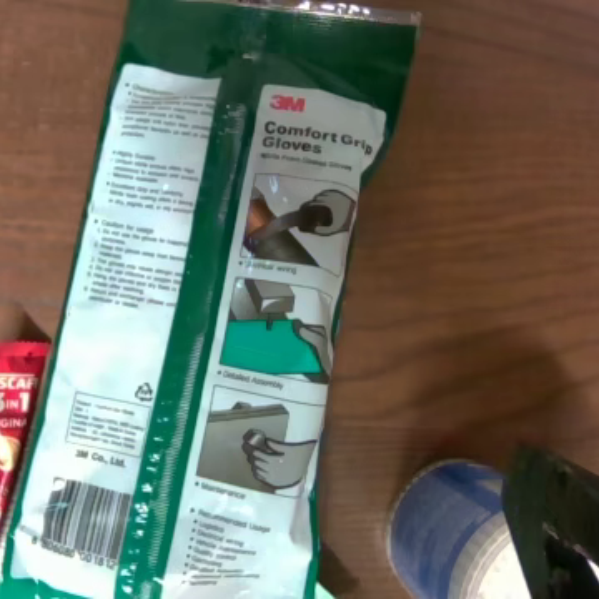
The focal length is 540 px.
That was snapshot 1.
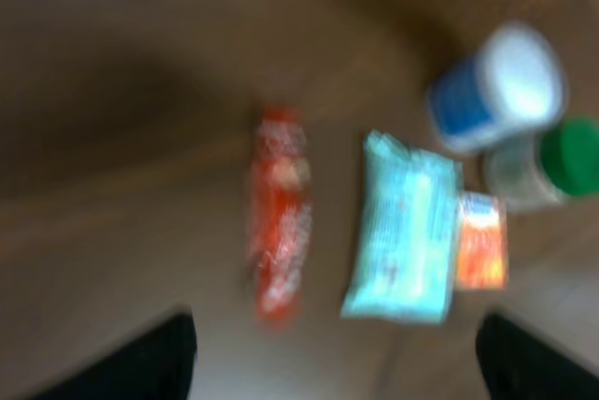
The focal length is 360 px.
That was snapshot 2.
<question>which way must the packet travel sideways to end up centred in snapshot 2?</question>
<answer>left</answer>
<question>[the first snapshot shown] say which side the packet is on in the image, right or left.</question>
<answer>left</answer>
